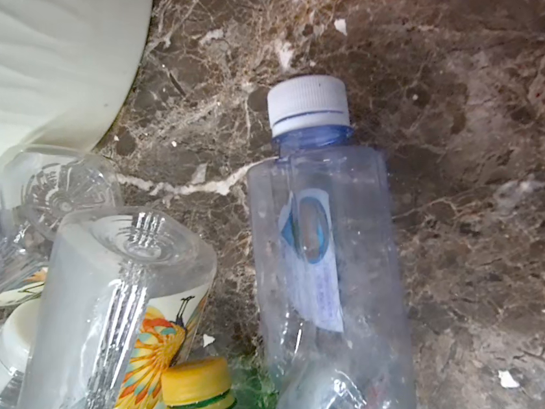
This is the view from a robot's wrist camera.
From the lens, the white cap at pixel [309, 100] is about 6.4 in away.
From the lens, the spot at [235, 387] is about 9.1 in away.
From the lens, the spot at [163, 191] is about 10.2 in away.
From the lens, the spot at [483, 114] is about 6.6 in away.
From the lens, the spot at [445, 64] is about 6.9 in away.
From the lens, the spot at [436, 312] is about 7.0 in away.
